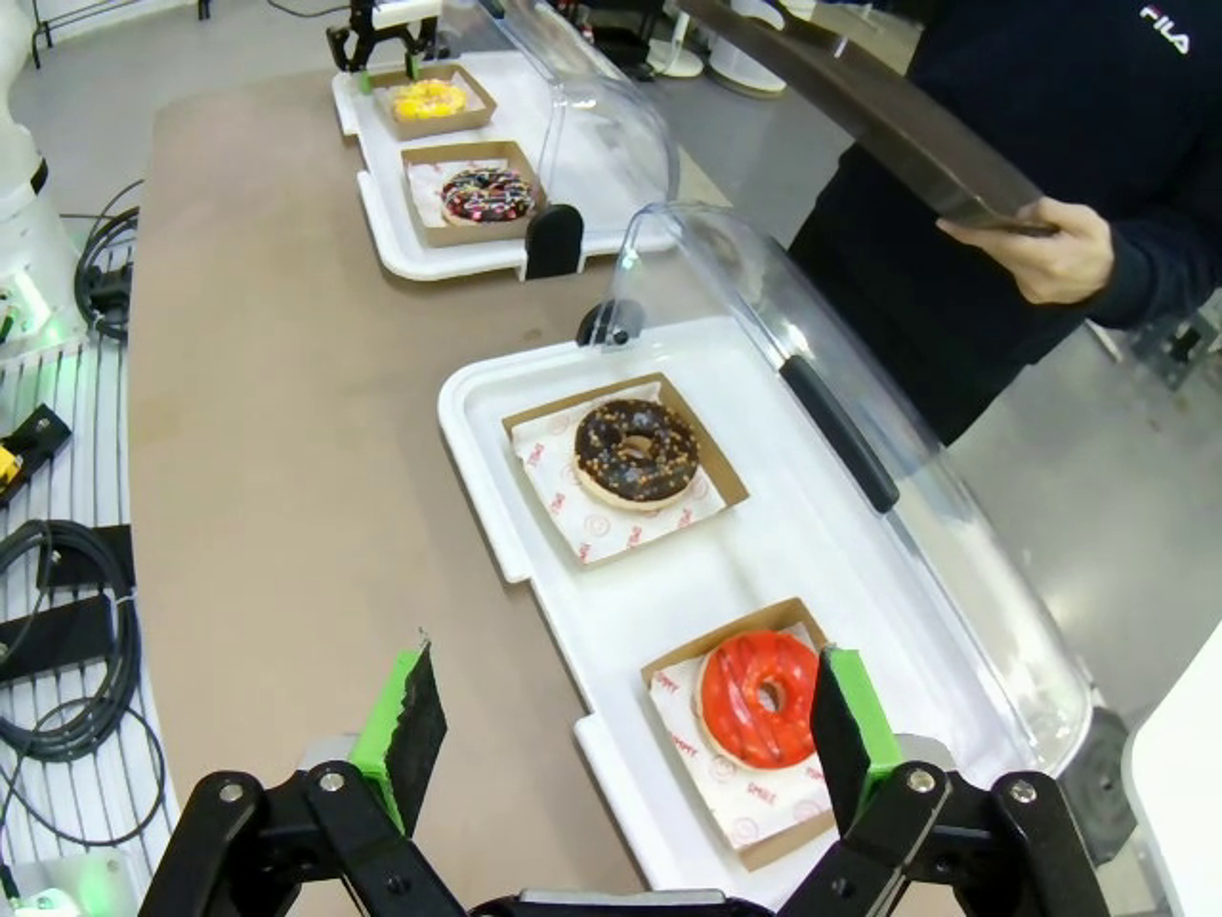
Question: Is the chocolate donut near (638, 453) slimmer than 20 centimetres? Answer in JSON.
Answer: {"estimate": true}

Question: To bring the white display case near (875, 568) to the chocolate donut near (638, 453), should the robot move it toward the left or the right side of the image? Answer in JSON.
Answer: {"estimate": "left"}

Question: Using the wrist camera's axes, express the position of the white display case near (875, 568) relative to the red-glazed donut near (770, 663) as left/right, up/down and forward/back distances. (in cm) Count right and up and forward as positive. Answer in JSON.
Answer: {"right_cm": 10.9, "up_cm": 4.7, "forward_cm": 9.6}

